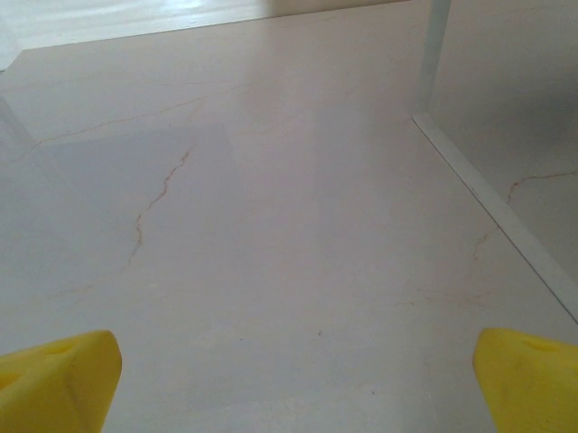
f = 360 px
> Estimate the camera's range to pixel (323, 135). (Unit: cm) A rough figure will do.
25 cm
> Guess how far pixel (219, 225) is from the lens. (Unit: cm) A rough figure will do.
20 cm
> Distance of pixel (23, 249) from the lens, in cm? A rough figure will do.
20 cm
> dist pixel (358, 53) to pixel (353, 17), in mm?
83 mm
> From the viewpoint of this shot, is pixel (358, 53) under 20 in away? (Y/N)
Y
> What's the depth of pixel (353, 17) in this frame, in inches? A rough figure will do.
15 in
